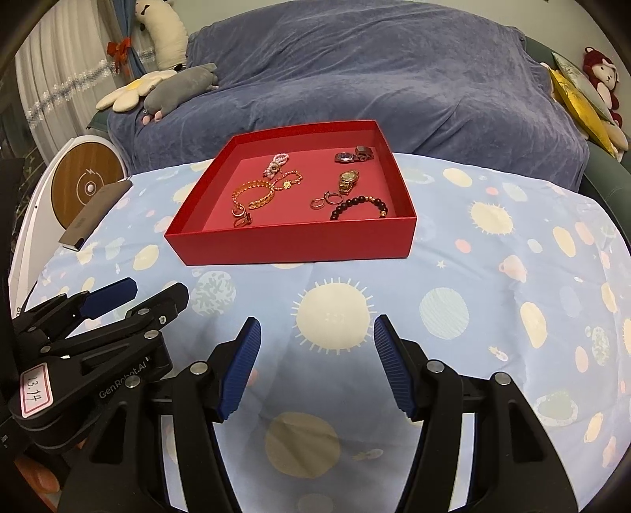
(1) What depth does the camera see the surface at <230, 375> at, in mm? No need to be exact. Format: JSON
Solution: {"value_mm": 75}
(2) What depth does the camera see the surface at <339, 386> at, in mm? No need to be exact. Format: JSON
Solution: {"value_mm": 157}
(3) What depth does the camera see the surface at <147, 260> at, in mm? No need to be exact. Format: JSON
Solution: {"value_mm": 263}
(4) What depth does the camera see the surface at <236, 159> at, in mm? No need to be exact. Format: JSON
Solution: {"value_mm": 376}
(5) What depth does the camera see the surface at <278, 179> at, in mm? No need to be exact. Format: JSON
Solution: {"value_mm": 331}
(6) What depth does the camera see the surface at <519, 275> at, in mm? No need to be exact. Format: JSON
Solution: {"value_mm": 187}
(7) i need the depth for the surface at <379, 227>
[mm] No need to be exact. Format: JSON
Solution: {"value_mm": 191}
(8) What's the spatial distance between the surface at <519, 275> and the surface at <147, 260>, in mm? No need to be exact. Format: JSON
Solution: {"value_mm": 439}
